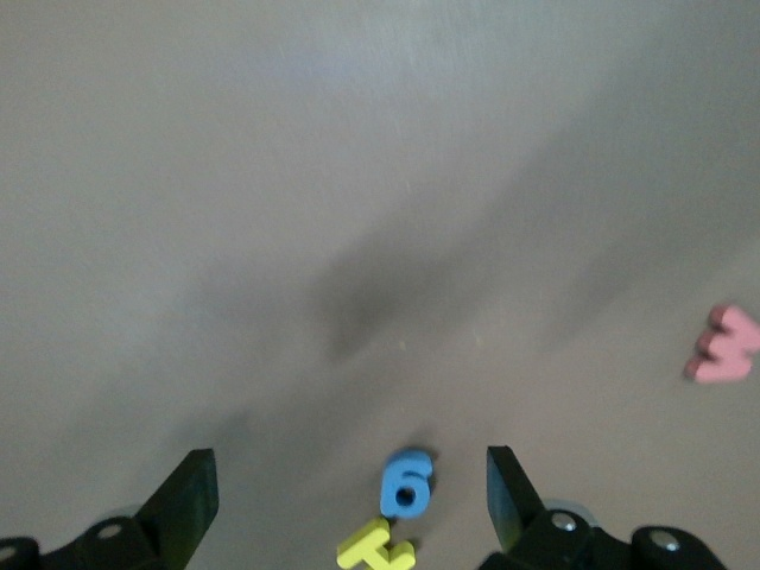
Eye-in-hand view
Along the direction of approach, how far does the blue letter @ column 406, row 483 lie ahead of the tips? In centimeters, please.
5.3 cm
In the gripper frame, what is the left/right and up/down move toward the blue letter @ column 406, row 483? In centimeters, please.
2.3 cm right, 4.2 cm down
